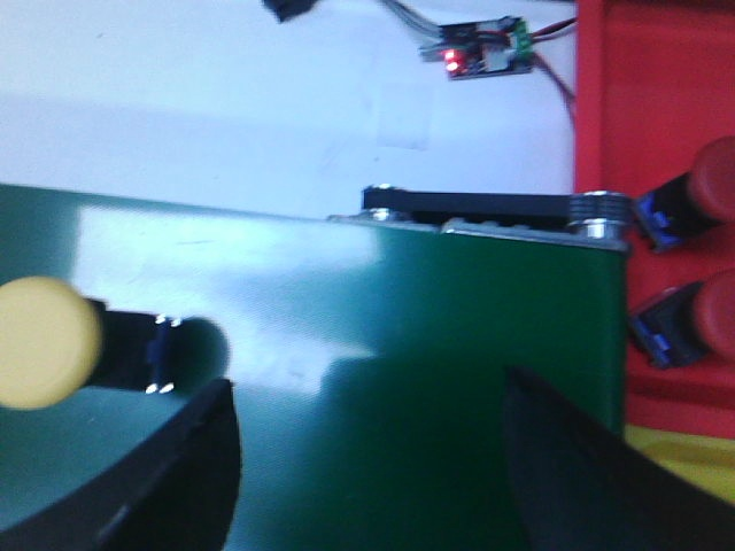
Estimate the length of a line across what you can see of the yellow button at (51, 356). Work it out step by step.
Actual span ≈ 3.6 cm
Endpoints: (51, 278), (51, 404)
Apparent span = 404 - 278 = 126 px
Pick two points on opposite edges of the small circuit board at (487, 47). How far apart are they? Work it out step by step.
Actual span ≈ 6.0 cm
Endpoints: (425, 54), (530, 43)
Apparent span = sqrt((530 - 425)^2 + (54 - 43)^2) = 106 px
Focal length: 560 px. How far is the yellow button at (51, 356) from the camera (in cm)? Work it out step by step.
Distance from the camera = focal length * actual span / apparent span = 560 * 3.6 / 126 = 16.0 cm
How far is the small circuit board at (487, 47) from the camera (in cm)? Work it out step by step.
Distance from the camera = focal length * actual span / apparent span = 560 * 6.0 / 106 = 31.7 cm
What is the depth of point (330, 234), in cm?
23.9
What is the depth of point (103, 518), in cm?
6.8
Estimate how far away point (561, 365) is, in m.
0.228
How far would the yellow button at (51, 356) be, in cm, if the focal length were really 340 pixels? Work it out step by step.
Distance from the camera = focal length * actual span / apparent span = 340 * 3.6 / 126 = 9.7 cm
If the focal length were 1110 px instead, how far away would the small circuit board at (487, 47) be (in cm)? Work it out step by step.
Distance from the camera = focal length * actual span / apparent span = 1110 * 6.0 / 106 = 62.8 cm
